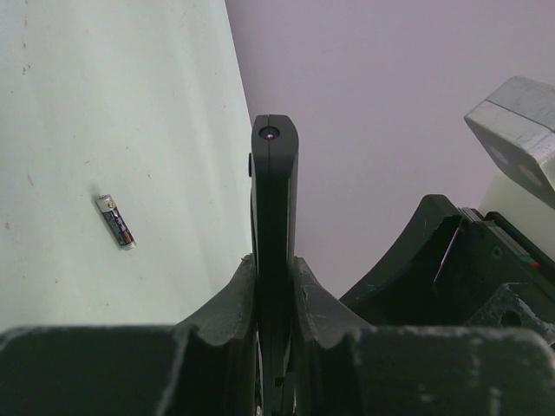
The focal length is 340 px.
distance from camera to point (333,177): 0.706 m.
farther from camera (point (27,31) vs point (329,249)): Point (329,249).
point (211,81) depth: 0.473 m.
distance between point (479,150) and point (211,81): 0.508 m.
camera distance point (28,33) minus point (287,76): -0.479 m.
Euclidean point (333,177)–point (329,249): 0.160 m.
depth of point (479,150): 0.638 m.
